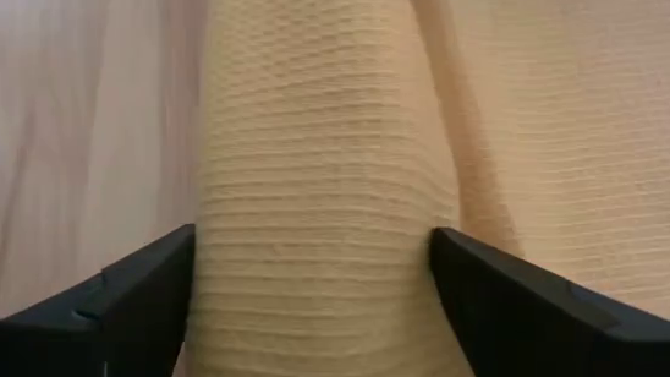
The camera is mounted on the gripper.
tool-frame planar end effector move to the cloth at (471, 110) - Right by 0.055 m, then up by 0.028 m.
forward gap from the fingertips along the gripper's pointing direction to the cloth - 0.042 m.
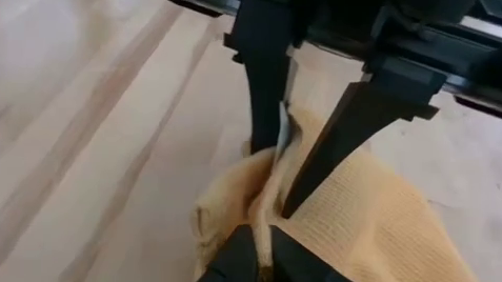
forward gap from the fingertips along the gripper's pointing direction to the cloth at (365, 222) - 0.106 m.
